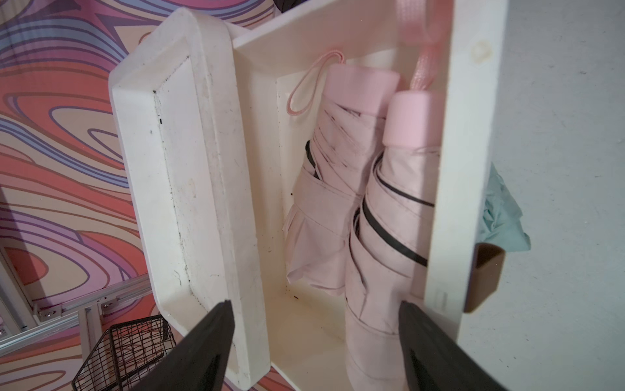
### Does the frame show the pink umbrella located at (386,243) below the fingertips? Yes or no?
No.

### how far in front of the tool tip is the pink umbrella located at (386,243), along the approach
2.6 centimeters or so.

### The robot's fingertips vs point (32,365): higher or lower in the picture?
In the picture, the robot's fingertips appear higher than point (32,365).

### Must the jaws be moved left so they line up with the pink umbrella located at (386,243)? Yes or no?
no

